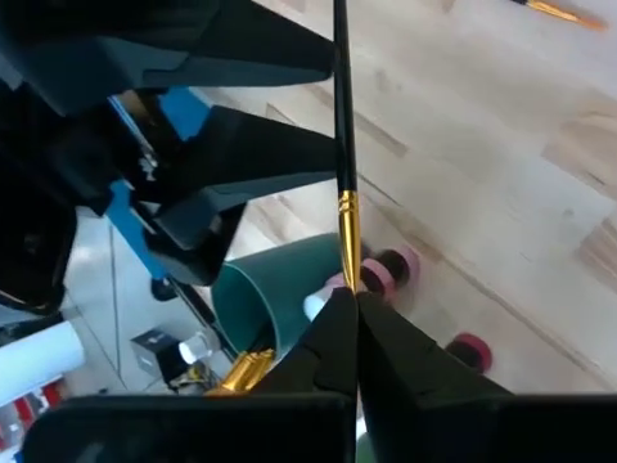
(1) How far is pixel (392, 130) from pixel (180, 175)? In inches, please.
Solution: 7.4
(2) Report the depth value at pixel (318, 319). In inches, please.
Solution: 3.4
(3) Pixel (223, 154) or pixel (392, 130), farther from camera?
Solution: pixel (392, 130)
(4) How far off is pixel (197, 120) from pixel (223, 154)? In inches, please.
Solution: 12.5
